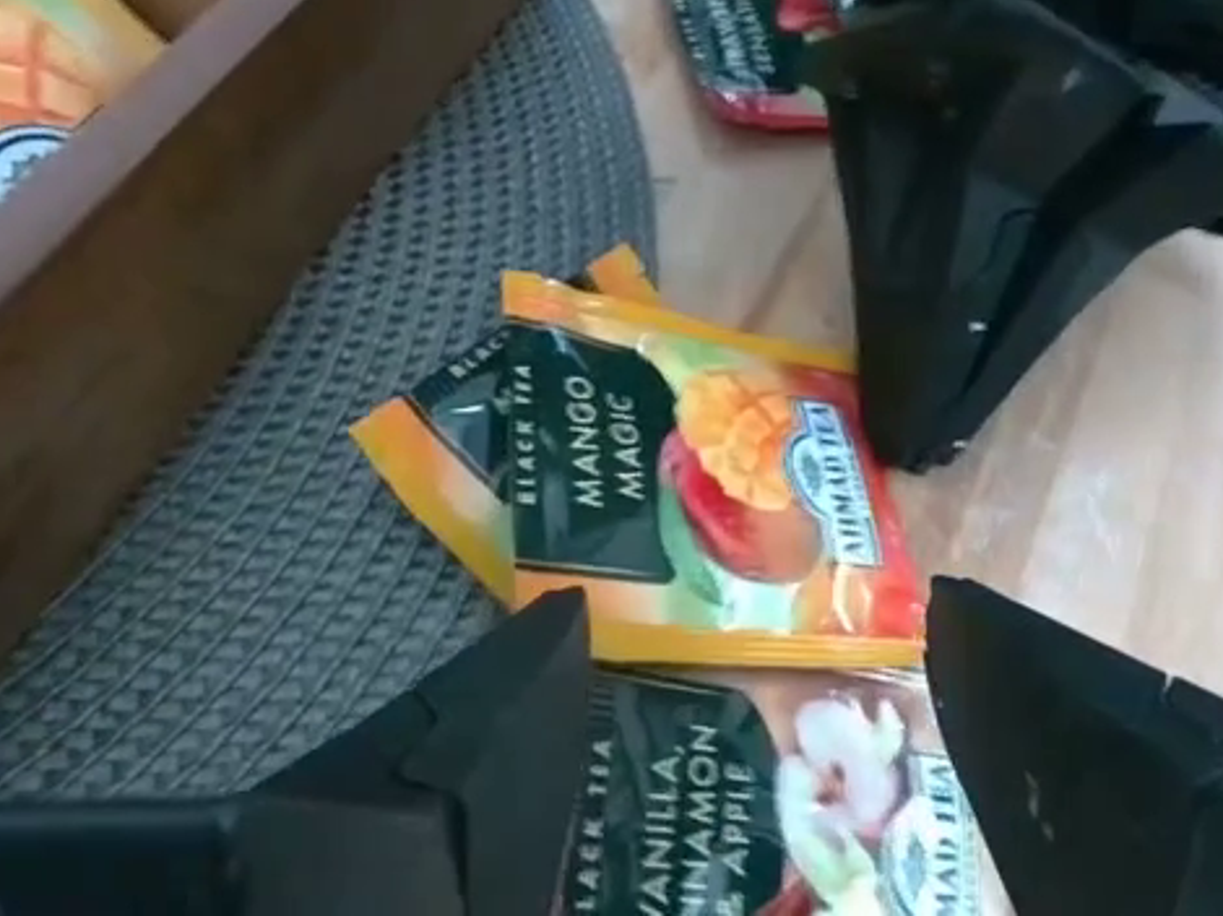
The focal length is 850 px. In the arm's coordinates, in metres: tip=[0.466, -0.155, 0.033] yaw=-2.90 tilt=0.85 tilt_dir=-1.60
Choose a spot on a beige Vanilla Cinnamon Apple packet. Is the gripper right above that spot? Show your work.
Beige Vanilla Cinnamon Apple packet: at (745, 800)
Going straight down, the gripper lands at: (689, 649)
Offset right in the image ≈ 0.009 m
Offset up in the image ≈ -0.022 m
Image right, in the arm's axes = (cos(yaw), sin(yaw)) = (cos(-2.90), sin(-2.90)) = (-0.971, -0.239)
Image up, in the arm's axes = (-sin(yaw), cos(yaw)) = (0.239, -0.971)
Move = offset right × image right + offset up × image up = 0.009 × (-0.971, -0.239) + (-0.022) × (0.239, -0.971) = (-0.014, 0.019) m
Target = tip + move = (0.466, -0.155) + (-0.014, 0.019) = (0.452, -0.136) m
Distance to move = √((-0.014)² + 0.019²) = 0.024 m
Lined up (within 0.02 m)? 0.024 ≥ 0.02, so no
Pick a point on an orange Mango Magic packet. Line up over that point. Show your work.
Orange Mango Magic packet: at (662, 477)
Going straight down, the gripper lands at: (689, 649)
Offset right in the image ≈ -0.005 m
Offset up in the image ≈ 0.030 m
Image right, in the arm's axes = (cos(yaw), sin(yaw)) = (cos(-2.90), sin(-2.90)) = (-0.971, -0.239)
Image up, in the arm's axes = (-sin(yaw), cos(yaw)) = (0.239, -0.971)
Move = offset right × image right + offset up × image up = -0.005 × (-0.971, -0.239) + 0.030 × (0.239, -0.971) = (0.012, -0.028) m
Target = tip + move = (0.466, -0.155) + (0.012, -0.028) = (0.478, -0.183) m
Distance to move = √(0.012² + (-0.028)²) = 0.030 m
Lined up before the move (within 0.02 m)? 0.030 ≥ 0.02, so no
